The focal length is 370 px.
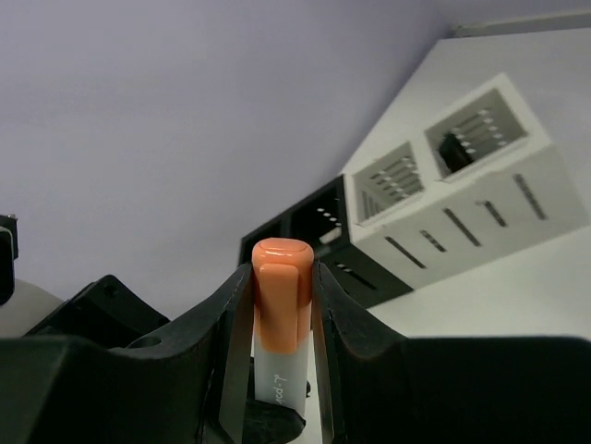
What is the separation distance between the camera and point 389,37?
642 mm

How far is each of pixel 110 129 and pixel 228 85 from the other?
184mm

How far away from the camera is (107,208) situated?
1.821 ft

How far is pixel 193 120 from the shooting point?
55.8cm

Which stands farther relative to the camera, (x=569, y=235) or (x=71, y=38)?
(x=71, y=38)

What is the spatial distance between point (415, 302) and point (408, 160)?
6.53 inches

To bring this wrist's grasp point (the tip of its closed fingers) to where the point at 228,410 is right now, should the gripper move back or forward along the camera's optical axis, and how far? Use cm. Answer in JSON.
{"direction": "back", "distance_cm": 6.3}

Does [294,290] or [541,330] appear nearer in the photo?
[294,290]

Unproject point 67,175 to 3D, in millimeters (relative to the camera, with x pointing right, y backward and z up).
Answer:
(-327, -516, 71)

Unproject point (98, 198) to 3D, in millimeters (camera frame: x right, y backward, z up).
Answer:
(-299, -544, 40)

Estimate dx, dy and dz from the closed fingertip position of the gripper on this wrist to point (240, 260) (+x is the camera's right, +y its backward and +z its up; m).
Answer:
(-0.072, -0.348, -0.029)

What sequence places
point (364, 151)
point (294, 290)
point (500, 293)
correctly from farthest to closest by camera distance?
point (364, 151), point (500, 293), point (294, 290)

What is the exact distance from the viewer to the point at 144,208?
0.578 m

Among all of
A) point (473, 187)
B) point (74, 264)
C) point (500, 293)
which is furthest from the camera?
point (74, 264)

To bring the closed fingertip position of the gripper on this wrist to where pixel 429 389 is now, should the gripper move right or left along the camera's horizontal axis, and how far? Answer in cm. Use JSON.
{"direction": "right", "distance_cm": 1.7}

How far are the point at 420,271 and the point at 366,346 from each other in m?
0.361

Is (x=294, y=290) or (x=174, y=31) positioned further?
(x=174, y=31)

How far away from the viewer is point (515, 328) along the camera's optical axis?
342mm

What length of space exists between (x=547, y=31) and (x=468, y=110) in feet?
0.904

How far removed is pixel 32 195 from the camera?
506 mm

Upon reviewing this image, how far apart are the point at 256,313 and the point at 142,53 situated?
486 mm

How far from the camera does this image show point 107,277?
0.186 metres

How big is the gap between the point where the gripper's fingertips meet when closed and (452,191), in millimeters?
220

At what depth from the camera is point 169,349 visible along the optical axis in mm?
67

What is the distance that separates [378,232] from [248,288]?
25.4 cm

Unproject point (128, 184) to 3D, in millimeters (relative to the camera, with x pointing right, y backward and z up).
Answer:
(-257, -555, 61)

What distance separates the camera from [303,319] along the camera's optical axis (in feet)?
0.478
